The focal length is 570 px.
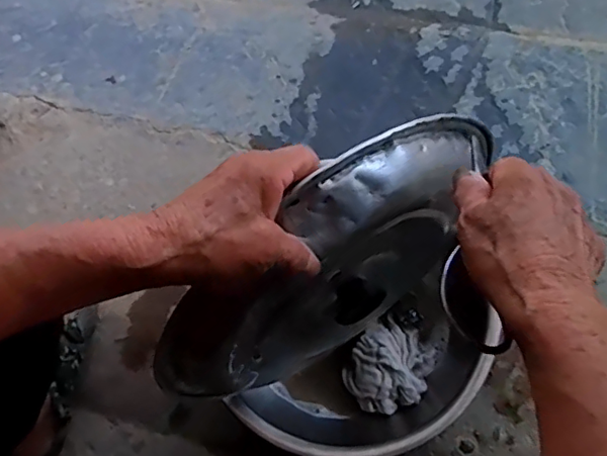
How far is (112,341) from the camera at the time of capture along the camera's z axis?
704 mm

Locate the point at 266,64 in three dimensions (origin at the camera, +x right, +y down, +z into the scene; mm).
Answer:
(-54, -239, 832)

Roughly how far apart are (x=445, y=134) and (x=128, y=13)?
66.0 centimetres

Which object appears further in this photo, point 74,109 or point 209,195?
point 74,109

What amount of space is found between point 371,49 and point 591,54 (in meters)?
0.32

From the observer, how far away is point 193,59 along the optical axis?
0.85 meters

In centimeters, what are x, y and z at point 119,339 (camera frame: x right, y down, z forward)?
(-22.7, 13.8, 70.6)

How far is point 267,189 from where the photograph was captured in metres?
0.33

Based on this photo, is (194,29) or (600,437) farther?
(194,29)

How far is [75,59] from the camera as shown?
85.6cm

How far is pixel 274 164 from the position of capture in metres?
0.34

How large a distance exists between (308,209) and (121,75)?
0.57 meters

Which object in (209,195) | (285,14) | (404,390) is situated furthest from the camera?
(285,14)

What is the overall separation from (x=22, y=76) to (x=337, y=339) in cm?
62.1

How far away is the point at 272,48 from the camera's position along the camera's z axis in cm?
85.0

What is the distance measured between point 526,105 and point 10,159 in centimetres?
71.0

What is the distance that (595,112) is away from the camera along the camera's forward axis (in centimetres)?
77.1

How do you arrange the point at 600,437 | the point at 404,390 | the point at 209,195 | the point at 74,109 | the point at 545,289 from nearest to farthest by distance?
1. the point at 600,437
2. the point at 545,289
3. the point at 209,195
4. the point at 404,390
5. the point at 74,109

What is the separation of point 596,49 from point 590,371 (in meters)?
0.73

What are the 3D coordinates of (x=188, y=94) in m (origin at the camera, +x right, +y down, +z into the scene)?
(-0.162, -0.189, 0.809)

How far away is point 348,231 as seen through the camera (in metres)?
0.39

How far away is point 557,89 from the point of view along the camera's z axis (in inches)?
31.20

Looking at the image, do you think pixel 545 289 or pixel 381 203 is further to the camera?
pixel 381 203
